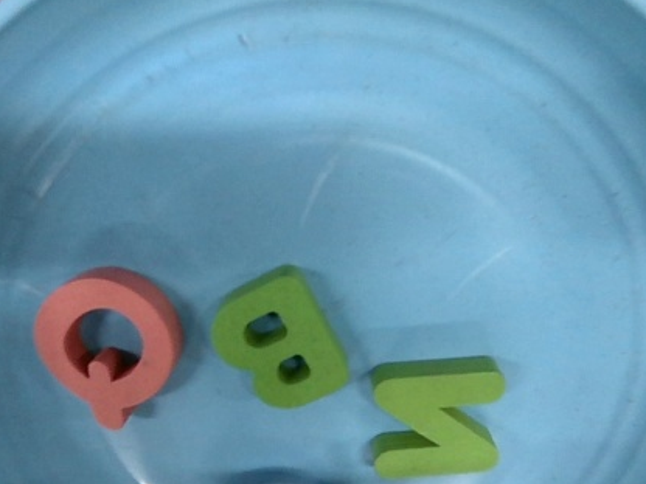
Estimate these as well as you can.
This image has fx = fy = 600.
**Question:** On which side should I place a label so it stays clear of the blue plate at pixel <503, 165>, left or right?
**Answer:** Left

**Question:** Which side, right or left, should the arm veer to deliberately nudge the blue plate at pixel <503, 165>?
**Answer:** Right

